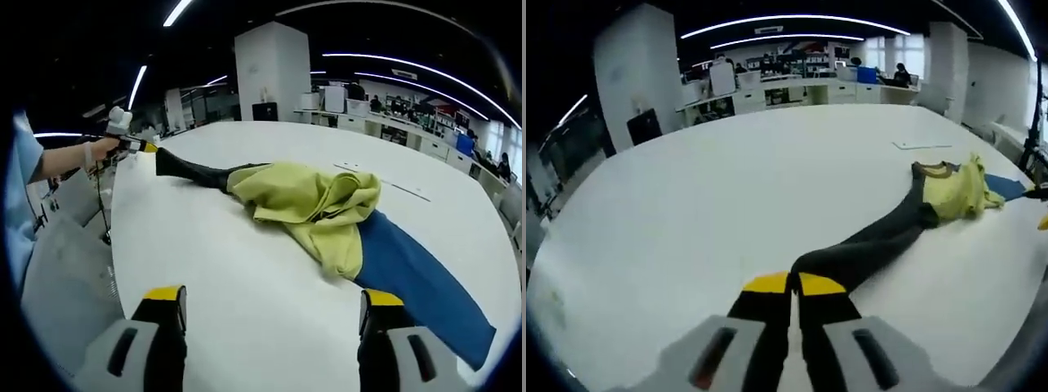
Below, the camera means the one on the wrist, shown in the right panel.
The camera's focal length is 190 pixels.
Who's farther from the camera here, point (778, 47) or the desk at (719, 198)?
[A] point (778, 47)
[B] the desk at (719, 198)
A
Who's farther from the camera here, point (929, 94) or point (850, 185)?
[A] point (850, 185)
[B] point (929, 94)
B
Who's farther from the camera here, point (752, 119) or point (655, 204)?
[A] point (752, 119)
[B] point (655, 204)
A
